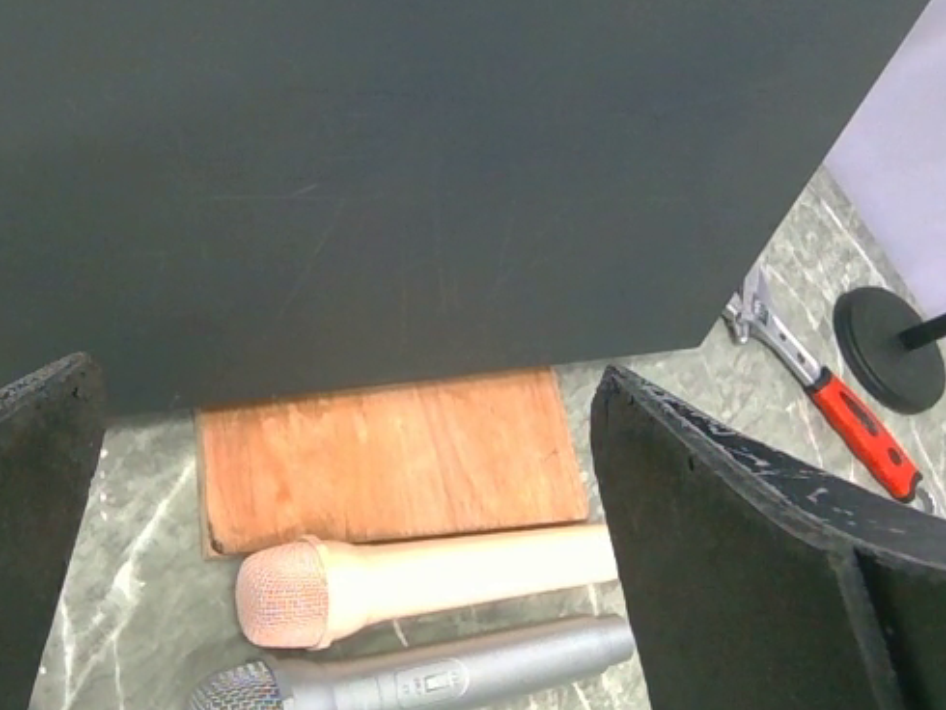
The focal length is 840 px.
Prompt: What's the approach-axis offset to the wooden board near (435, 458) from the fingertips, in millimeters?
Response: 130

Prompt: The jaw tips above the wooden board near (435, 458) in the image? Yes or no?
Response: yes

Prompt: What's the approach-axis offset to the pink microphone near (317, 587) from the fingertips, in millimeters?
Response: 43

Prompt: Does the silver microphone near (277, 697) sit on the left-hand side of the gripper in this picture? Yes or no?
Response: yes

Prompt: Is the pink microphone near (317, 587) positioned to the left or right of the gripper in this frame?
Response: left

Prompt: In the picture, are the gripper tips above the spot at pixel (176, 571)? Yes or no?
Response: yes

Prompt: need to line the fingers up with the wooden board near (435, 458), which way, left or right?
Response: right

